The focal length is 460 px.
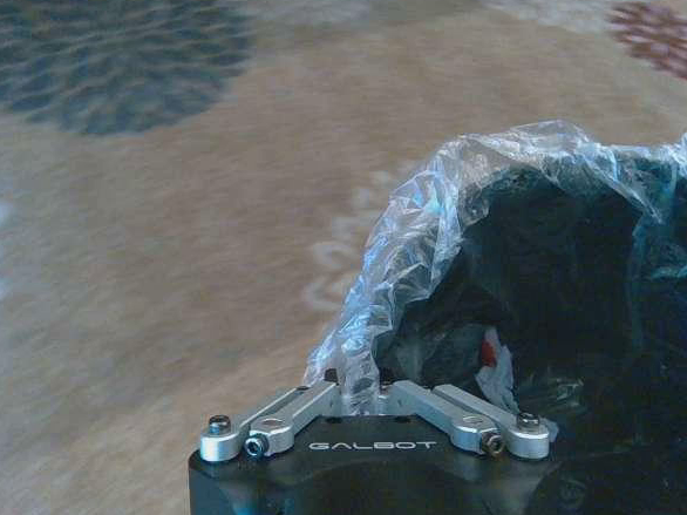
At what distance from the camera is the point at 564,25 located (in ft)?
2.73

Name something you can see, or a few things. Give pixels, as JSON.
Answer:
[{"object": "clear liner bag", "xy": [424, 216]}]

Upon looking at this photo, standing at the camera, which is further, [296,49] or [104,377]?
[296,49]

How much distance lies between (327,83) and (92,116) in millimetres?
316

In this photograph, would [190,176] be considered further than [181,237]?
Yes

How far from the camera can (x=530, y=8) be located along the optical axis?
0.84 m

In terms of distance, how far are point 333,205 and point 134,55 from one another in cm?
36.1

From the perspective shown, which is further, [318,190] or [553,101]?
[553,101]

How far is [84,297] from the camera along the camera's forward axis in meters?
0.46

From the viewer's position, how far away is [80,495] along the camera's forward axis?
37.7 cm

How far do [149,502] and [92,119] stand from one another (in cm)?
45.4

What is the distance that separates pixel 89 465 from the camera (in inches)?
15.31

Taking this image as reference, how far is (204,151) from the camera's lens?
22.62 inches

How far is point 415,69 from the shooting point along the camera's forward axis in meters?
0.71

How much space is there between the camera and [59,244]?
1.591ft

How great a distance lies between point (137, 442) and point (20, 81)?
490mm

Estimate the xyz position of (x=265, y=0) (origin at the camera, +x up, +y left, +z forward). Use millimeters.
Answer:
(410, 125, 742)

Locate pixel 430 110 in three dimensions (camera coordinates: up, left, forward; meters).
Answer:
(0.210, -0.125, 0.672)
